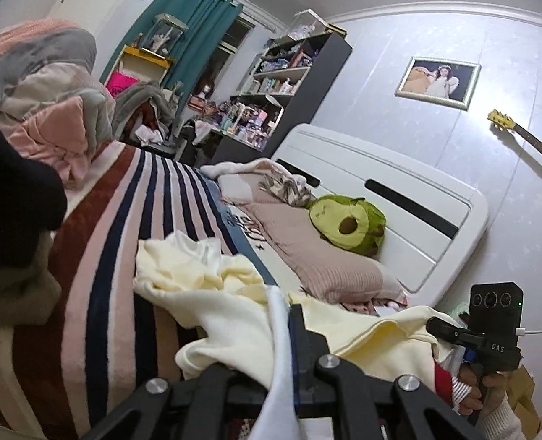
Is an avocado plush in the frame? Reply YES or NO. YES
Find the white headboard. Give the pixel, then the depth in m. 388,197, 1.128 m
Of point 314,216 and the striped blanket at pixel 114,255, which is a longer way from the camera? Probably point 314,216.
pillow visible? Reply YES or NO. YES
